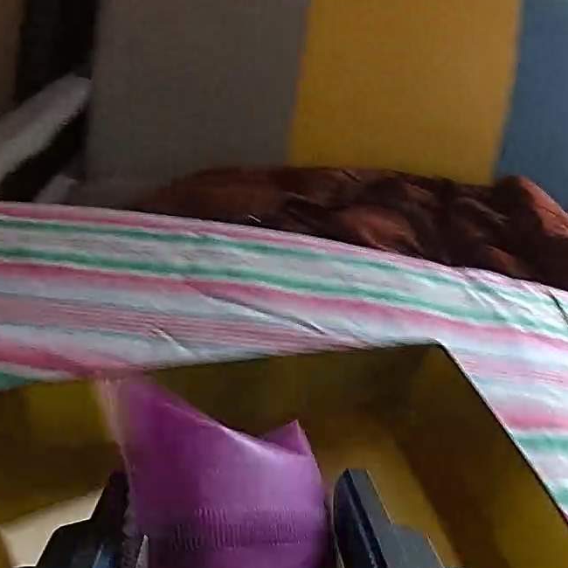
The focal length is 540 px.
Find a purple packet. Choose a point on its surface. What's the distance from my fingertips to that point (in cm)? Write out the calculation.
Where the fingertips would meet: at (237, 480), depth ≈ 13.1 cm
Purple packet: at (229, 510), depth ≈ 9.5 cm
Ahead = object depth − fingertip depth = 9.5 − 13.1 = -3.6 cm
Right of the fingertips ≈ -0.1 cm
Down from the fingertips ≈ -0.3 cm
Straight-line distance = √(ahead² + right² + down²) = √((-3.6)² + (-0.1)² + (-0.3)²) = 3.6 cm
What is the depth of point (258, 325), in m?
0.37
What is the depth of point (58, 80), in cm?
84.6
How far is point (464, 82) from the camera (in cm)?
80.5
